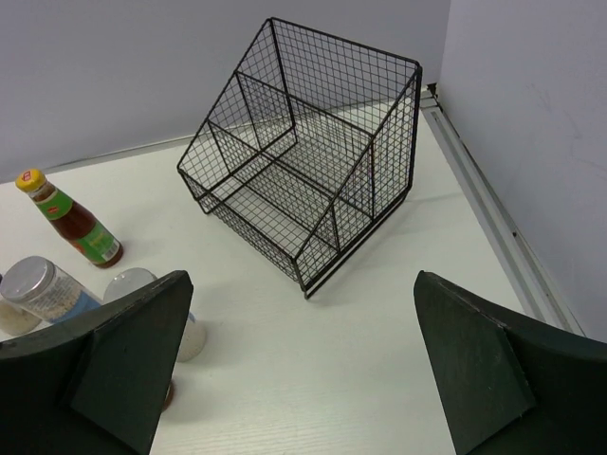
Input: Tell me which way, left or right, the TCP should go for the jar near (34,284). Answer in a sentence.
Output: The jar near (34,284) lies to the gripper's left.
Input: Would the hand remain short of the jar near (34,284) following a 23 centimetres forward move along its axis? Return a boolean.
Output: False
